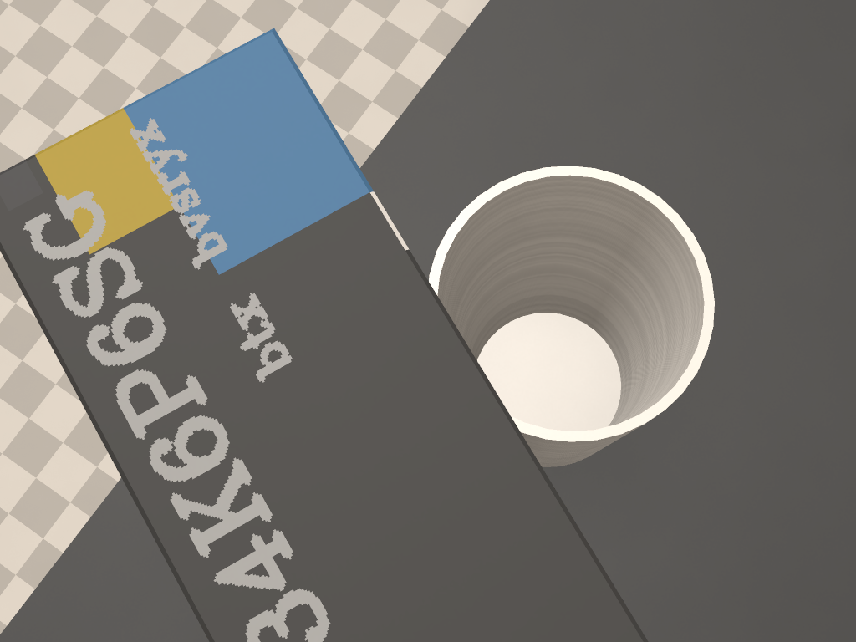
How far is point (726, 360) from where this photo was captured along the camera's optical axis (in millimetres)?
562

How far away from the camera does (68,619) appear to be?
0.540 m

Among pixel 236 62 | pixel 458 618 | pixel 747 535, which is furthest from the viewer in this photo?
pixel 747 535

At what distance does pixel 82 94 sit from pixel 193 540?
1019mm

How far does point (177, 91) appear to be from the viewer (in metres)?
0.277

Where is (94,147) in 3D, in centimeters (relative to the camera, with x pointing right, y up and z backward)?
(-5.8, 3.0, -27.4)

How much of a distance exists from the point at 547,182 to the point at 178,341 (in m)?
0.224

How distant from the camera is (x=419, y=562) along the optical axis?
25.4 centimetres

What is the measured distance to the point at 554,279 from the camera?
1.759 feet

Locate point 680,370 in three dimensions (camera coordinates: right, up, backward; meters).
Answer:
(0.073, -0.014, -0.461)

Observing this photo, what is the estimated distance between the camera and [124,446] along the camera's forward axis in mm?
260

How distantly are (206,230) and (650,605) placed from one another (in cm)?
31.3

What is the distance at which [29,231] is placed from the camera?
27.0cm

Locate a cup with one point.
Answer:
[577,304]

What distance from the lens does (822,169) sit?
581 millimetres

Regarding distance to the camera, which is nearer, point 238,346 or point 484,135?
point 238,346

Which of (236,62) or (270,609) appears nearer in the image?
(270,609)

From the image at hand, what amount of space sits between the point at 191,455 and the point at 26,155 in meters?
1.001
